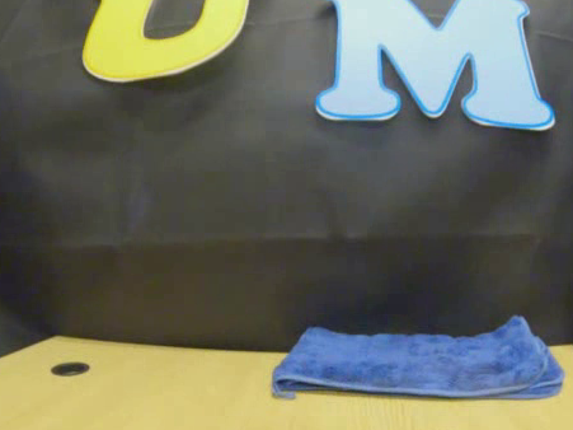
Input: which one closer to camera, the spot at x=563, y=305 or the folded blue towel at x=417, y=361?
Output: the folded blue towel at x=417, y=361
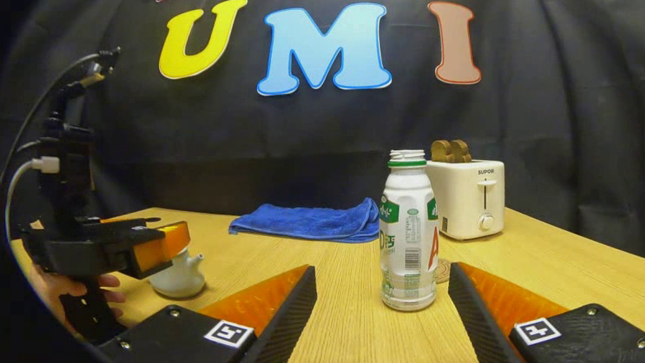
Input: which one closer to camera, the spot at x=529, y=289 or the spot at x=394, y=102?
Output: the spot at x=529, y=289
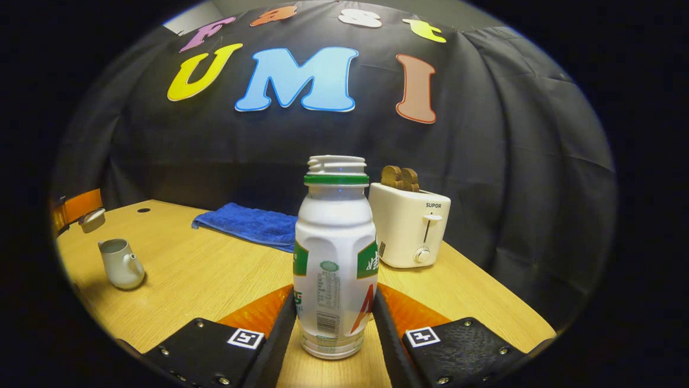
Input: which one closer to camera, the folded blue towel at x=246, y=224 or the white toaster at x=409, y=227?
Output: the white toaster
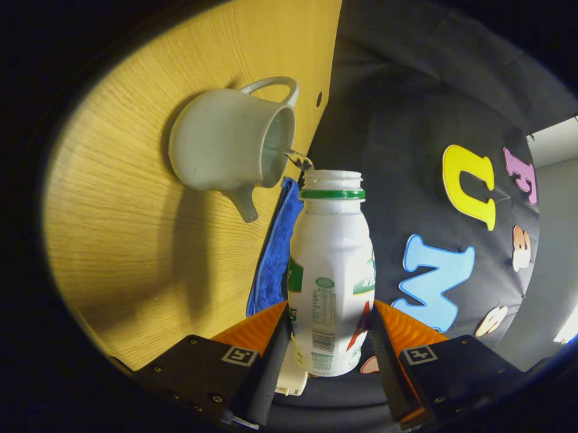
Input: which one closer to camera, the spot at x=228, y=348 or the spot at x=449, y=328?
Output: the spot at x=228, y=348
